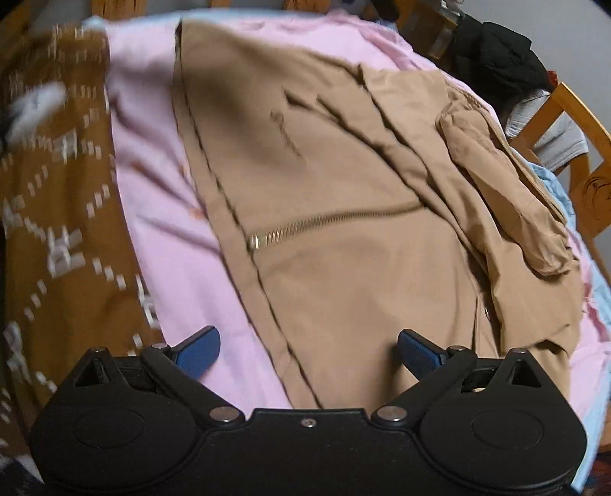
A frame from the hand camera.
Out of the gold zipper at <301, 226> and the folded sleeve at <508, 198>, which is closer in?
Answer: the gold zipper
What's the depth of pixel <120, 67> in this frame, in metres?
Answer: 0.225 metres
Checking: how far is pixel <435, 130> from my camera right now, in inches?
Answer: 14.7 inches
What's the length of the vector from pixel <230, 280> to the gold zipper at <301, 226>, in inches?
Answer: 2.6 inches
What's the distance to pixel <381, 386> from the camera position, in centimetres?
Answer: 17.0 centimetres
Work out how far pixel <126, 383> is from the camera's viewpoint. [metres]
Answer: 0.060 metres
